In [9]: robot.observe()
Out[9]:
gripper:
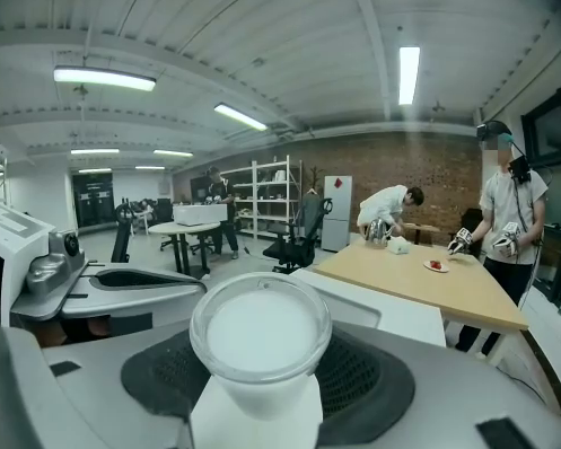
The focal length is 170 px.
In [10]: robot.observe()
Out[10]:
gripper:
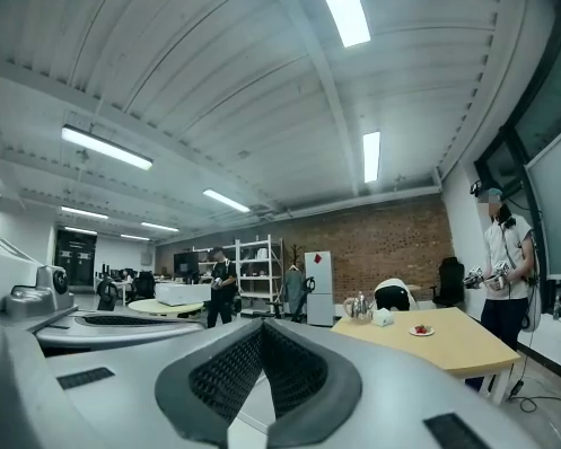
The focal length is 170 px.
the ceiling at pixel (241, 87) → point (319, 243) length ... 11.0 feet
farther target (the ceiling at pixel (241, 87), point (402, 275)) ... point (402, 275)
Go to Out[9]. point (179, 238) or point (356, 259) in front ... point (356, 259)
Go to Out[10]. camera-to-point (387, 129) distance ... 6.4 feet
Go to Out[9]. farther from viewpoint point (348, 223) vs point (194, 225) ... point (348, 223)
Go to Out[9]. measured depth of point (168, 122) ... 9.6 feet
